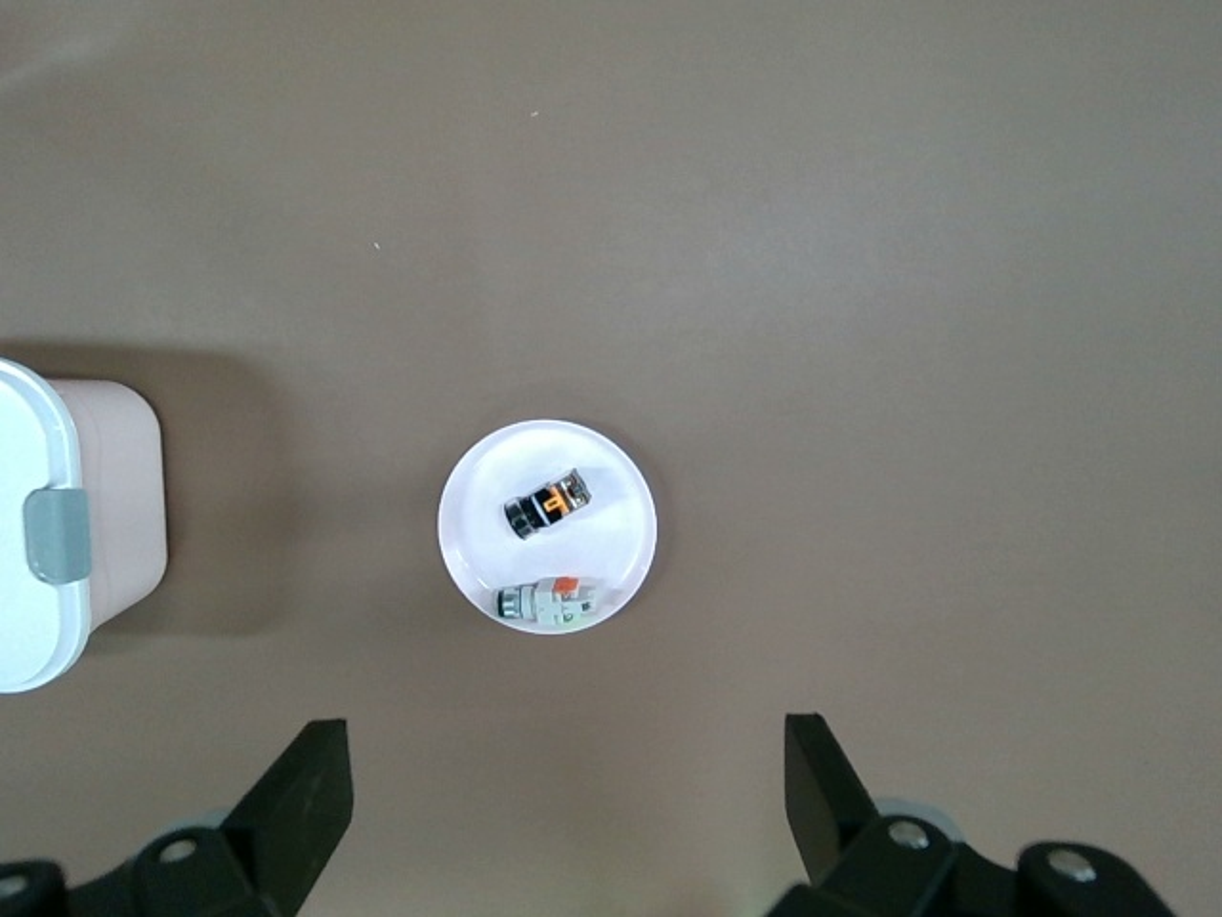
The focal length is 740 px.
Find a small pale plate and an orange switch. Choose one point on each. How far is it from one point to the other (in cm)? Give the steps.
Small pale plate: pixel (611, 503), depth ≈ 63.0 cm
Orange switch: pixel (548, 505), depth ≈ 59.6 cm
Gap in the image plane ≈ 5.1 cm
Depth gap = 63.0 - 59.6 = 3.4 cm
Straight-line distance = √(gap in the image plane² + depth gap²) = √(5.1² + 3.4²) = 6.1 cm
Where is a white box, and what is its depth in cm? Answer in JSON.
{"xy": [29, 554], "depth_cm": 49.3}
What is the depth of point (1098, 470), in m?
0.610
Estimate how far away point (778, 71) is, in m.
0.578
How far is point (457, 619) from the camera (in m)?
0.657
